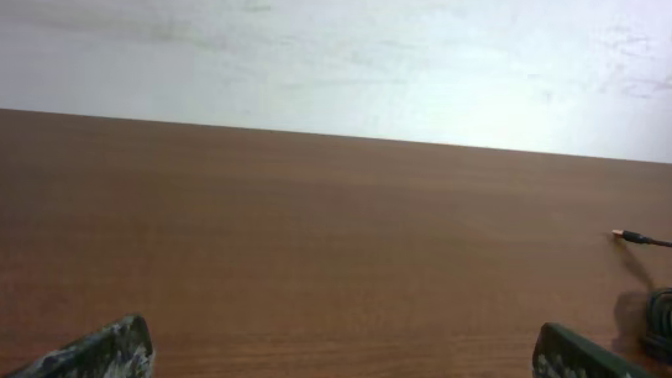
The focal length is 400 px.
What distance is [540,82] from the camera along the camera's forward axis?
60.7cm

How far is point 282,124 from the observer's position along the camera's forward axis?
2.010ft

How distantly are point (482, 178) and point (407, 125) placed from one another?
143mm

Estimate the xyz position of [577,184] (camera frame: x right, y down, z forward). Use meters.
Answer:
(0.359, -0.007, 0.580)

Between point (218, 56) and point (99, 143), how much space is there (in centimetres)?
19.0

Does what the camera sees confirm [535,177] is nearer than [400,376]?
No

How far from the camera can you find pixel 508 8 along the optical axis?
1.806 feet

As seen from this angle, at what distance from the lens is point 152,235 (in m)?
0.38

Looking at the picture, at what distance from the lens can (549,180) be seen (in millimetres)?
581

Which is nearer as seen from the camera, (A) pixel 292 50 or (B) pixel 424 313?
(B) pixel 424 313

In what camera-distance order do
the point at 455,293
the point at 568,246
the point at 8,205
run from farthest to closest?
the point at 568,246, the point at 8,205, the point at 455,293

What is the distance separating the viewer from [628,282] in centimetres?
39.6

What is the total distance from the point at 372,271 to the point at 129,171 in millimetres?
306

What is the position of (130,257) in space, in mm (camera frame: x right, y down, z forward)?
(-177, 59, 350)

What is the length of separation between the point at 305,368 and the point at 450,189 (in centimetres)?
32.6

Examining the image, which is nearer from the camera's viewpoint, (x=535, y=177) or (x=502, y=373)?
(x=502, y=373)

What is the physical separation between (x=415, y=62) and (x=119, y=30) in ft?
1.31

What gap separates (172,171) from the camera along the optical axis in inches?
18.97

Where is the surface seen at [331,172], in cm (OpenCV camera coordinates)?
(-0.5, -2.2, 52.5)

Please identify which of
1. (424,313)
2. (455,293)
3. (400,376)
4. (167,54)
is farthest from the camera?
(167,54)

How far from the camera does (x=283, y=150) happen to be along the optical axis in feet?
1.84

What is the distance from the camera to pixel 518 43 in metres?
0.58

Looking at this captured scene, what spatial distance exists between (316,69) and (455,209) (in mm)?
276
